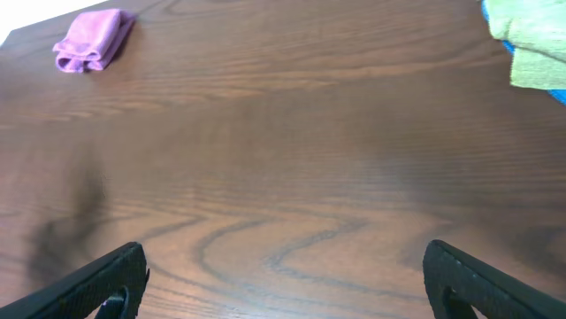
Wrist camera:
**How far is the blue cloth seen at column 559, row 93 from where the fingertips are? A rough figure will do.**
about 34 cm

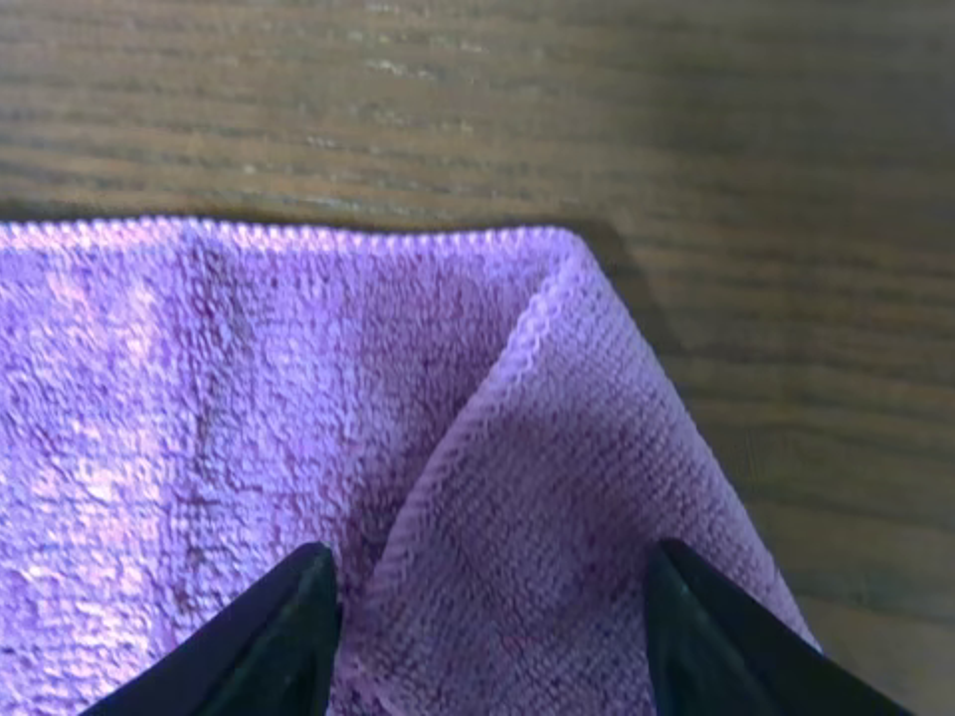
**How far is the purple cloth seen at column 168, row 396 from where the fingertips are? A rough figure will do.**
about 6 cm

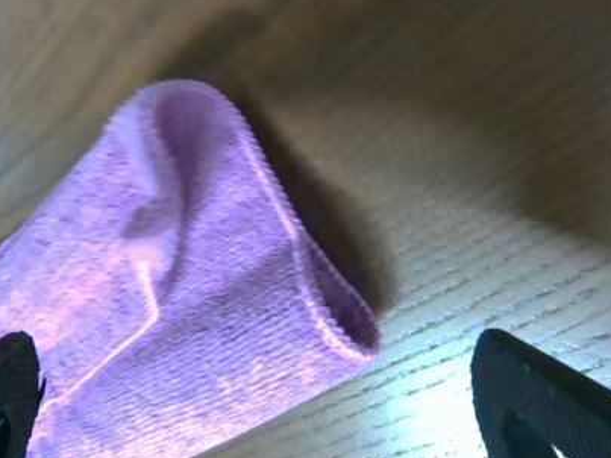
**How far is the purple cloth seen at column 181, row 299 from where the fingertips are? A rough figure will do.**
about 7 cm

